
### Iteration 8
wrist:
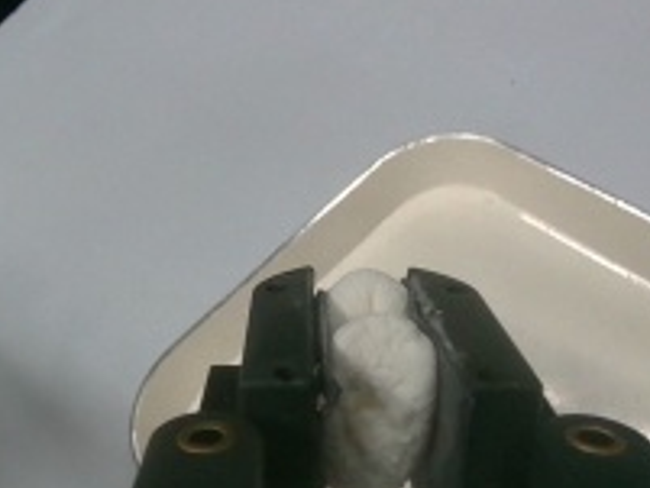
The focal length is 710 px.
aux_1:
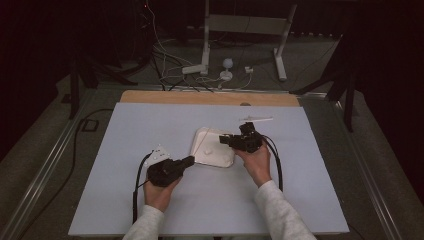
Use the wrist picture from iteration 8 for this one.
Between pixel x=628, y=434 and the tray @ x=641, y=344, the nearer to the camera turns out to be pixel x=628, y=434.
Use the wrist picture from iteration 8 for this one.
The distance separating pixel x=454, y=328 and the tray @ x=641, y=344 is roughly 126 millimeters.

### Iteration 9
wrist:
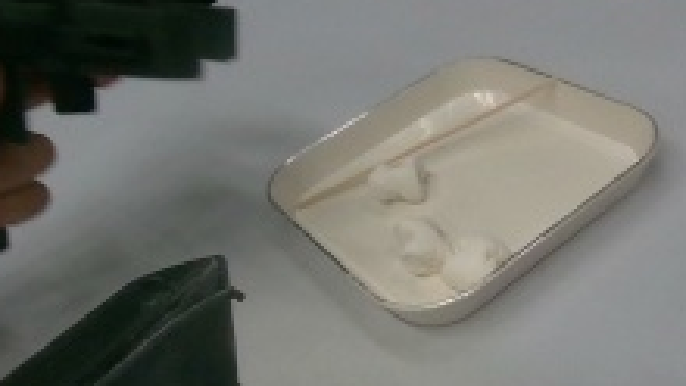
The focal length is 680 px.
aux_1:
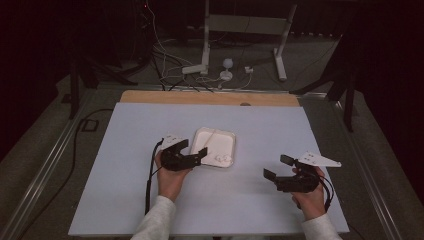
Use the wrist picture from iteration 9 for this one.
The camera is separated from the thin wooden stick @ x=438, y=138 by 365 millimeters.
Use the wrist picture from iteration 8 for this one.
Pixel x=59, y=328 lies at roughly 275 millimeters from the camera.
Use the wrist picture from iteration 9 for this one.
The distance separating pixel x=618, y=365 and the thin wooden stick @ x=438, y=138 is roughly 177 millimeters.
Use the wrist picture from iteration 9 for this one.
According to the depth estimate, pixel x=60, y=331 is 350 millimeters from the camera.
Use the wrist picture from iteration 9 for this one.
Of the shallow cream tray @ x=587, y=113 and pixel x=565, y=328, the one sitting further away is the shallow cream tray @ x=587, y=113.
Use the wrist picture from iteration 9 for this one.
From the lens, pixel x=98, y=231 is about 413 millimeters away.
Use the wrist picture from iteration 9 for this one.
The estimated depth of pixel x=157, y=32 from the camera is 277 millimeters.
